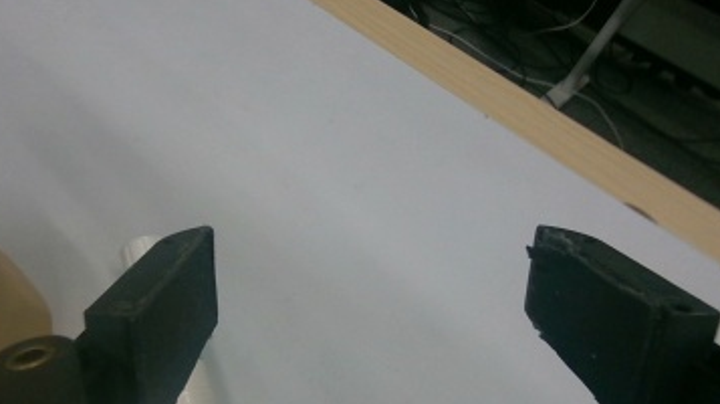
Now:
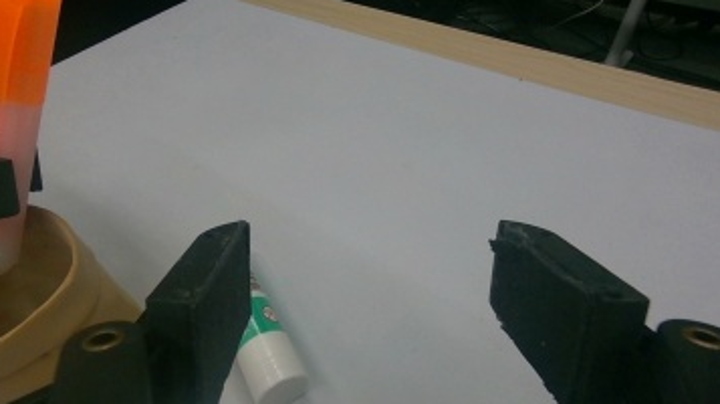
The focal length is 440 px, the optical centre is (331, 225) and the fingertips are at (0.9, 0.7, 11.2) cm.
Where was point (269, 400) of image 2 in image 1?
out of view
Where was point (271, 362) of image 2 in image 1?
[184, 395]
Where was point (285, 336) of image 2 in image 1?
[203, 364]
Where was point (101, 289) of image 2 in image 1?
[4, 299]
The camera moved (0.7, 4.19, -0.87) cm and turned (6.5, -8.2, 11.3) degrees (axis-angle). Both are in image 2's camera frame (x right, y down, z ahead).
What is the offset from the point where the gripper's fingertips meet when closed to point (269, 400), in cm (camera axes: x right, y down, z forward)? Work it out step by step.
Same point in image 1: out of view, so can't triangulate
Estimated depth ~ 19.1 cm
Right of the camera = (x - centre x) * depth / focal length = (269 - 331) * 19.1 / 440 = -2.7 cm
Down from the camera = (y - centre y) * depth / focal length = (400 - 225) * 19.1 / 440 = 7.6 cm
From the fingertips = (right, down, depth) - fingertips = (-2.7, 7.6, 19.1) - (0.9, 0.7, 11.2) = (-3.6, 6.9, 7.9) cm
Between the fingers? no
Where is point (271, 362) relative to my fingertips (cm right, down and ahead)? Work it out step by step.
Same point in image 1: (184, 395)
Lens distortion: small
With the camera's turn undone = (184, 395) rotated by (-6.5, 8.2, -11.3) degrees = (286, 469)
Shift in y = 469 - 362 = 107 px
Pixels from centre = 469 - 225 = 244 px
Depth = (focal length * move down - pixels from centre * move ahead) / shift = (440 * 4.19 - 244 * (-0.87)) / 107 = (1843.6 - (-212.28)) / 107 = 2055.88 / 107 = 19.2 cm
Right of the camera = (x - centre x) * depth / focal length = (271 - 331) * 19.2 / 440 = -2.6 cm
Down from the camera = (y - centre y) * depth / focal length = (362 - 225) * 19.2 / 440 = 6.0 cm
From the fingertips = (right, down, depth) - fingertips = (-2.6, 6.0, 19.2) - (0.9, 0.7, 11.2) = (-3.5, 5.3, 8.0) cm
Between the fingers? no
